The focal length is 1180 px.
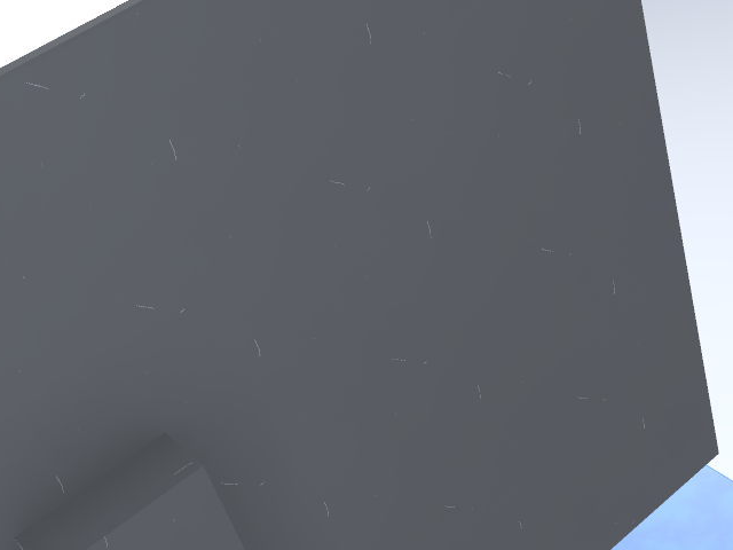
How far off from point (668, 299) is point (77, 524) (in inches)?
10.83

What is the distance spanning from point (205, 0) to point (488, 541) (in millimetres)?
258

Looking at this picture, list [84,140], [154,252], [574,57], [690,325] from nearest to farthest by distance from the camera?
[84,140] < [154,252] < [574,57] < [690,325]

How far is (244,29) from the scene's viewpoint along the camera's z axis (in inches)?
13.64

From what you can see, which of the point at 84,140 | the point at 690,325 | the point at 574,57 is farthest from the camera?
the point at 690,325

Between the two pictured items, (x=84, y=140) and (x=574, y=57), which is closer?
(x=84, y=140)

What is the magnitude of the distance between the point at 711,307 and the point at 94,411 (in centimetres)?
174.6

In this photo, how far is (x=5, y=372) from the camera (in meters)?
0.333

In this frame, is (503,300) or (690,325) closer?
(503,300)

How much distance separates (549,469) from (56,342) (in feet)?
0.769

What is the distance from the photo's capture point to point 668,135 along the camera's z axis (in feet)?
8.061

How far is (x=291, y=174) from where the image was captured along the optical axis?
372 millimetres

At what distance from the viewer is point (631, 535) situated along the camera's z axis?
64.9cm

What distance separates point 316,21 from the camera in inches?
14.20

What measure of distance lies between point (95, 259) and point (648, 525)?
41.4 cm

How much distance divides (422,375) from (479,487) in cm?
6.6

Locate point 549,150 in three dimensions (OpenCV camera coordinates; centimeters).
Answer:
(6.7, -4.6, 43.8)

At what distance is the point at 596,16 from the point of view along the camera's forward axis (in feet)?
1.415

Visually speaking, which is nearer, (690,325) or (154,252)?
(154,252)

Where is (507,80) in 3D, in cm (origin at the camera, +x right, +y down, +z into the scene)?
(4.9, -6.8, 41.5)

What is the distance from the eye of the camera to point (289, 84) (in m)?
0.361

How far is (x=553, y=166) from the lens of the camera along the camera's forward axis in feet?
1.449

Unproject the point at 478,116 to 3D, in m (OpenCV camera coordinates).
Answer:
(0.039, -0.055, 0.412)
